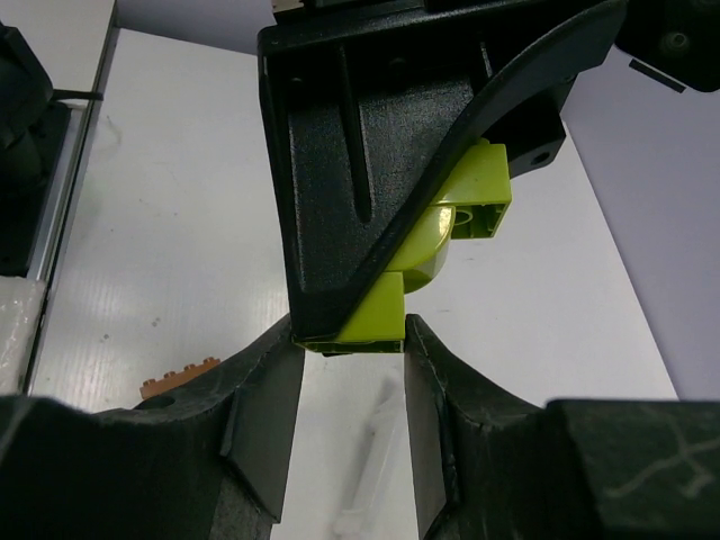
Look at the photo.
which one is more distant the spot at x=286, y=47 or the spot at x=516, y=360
spot at x=516, y=360
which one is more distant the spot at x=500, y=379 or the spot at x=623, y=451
spot at x=500, y=379
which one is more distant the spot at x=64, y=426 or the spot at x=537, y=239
spot at x=537, y=239
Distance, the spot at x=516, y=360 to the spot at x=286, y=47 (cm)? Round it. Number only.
46
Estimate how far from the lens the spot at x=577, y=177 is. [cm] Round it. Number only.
70
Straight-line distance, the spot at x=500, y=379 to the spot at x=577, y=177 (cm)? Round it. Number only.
40
